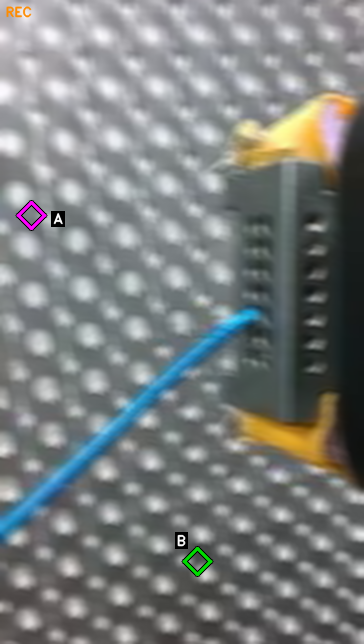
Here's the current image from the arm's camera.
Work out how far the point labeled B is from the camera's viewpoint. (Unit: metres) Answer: Maybe 0.34 meters.
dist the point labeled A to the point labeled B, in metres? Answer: Best guess: 0.18 meters.
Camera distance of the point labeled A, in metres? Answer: Approximately 0.31 meters.
